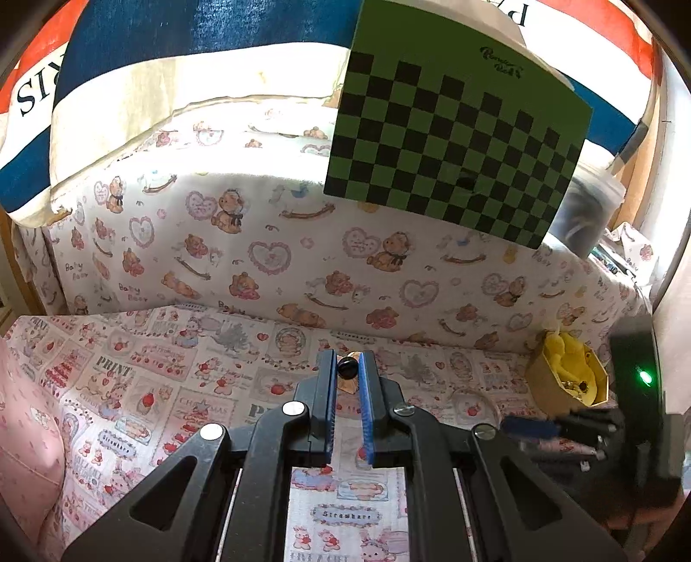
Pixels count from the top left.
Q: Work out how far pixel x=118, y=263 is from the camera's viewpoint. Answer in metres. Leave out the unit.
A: 0.208
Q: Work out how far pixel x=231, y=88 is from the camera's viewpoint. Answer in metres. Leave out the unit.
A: 0.129
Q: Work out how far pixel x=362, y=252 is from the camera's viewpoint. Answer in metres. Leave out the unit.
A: 0.203
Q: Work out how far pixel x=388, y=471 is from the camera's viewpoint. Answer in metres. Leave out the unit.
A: 0.154
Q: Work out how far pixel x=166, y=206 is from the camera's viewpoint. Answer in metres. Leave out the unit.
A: 0.179
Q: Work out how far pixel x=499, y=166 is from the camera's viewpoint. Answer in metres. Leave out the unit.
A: 0.134
